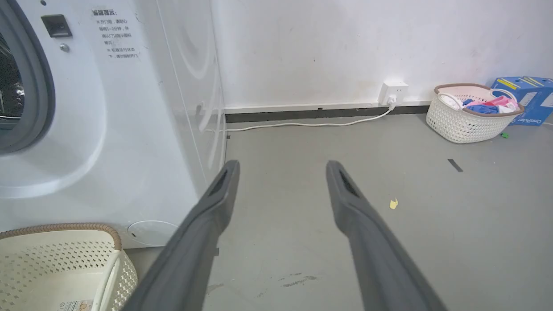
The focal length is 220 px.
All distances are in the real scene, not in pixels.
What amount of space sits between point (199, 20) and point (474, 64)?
3.467 feet

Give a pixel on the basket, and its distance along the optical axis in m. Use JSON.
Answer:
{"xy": [50, 259], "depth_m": 0.437}

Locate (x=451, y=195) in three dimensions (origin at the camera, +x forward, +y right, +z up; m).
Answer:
(0.662, 0.540, -0.123)

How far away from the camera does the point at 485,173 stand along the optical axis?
73.0cm

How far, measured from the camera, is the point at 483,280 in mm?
481

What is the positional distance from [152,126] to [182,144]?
1.75 inches

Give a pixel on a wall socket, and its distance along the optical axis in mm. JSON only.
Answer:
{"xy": [393, 92], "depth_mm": 887}

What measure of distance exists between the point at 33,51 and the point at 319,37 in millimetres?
724

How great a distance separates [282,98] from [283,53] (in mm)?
174

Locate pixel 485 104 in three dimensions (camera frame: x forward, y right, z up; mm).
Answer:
(837, 833, 205)

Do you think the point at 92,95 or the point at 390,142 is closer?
the point at 92,95

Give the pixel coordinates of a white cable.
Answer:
(305, 125)

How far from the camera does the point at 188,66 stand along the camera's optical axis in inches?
14.41

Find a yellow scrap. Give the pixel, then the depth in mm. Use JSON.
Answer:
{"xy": [394, 203], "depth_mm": 640}

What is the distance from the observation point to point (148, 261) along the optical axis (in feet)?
1.613

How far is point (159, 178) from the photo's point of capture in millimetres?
350

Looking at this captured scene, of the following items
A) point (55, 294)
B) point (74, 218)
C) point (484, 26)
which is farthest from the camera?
point (484, 26)

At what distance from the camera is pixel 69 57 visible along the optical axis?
0.236 m

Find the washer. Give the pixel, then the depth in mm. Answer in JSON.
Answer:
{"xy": [104, 129], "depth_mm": 283}

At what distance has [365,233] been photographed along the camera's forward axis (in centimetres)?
7.3

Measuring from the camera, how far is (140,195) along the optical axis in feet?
1.221

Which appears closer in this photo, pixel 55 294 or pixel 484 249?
pixel 55 294
